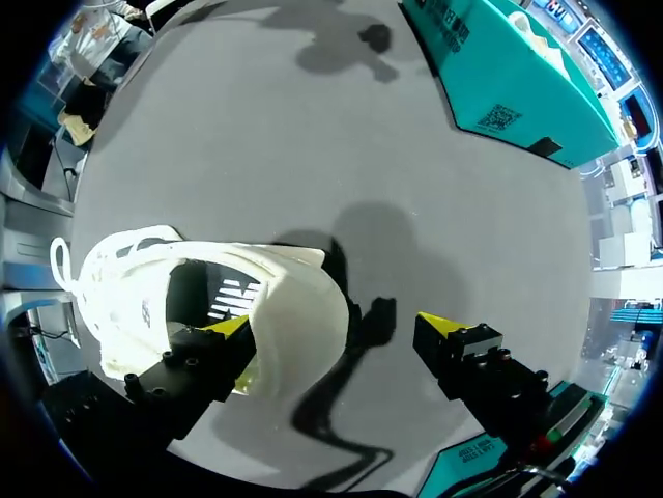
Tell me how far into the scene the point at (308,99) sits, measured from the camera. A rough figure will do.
Around 0.20 meters
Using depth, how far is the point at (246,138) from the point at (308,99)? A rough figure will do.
Around 0.08 meters
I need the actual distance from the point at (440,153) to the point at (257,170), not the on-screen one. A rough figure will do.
Around 0.18 meters
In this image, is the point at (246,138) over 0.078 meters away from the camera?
Yes
